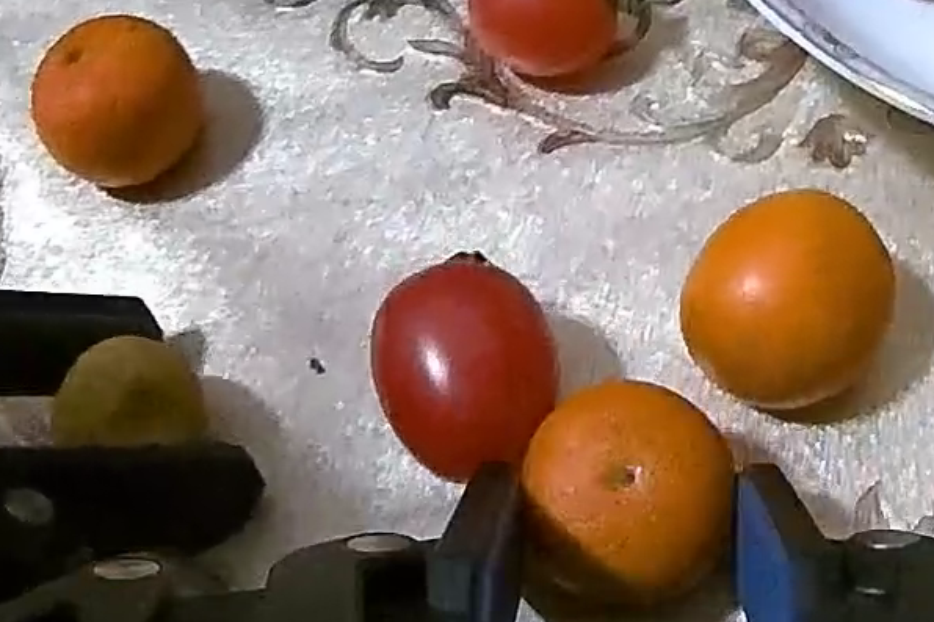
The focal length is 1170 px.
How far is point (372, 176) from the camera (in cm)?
21.6
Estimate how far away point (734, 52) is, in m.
0.226
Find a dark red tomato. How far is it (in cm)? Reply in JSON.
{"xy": [459, 340], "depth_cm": 16.4}
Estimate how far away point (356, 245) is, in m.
0.206
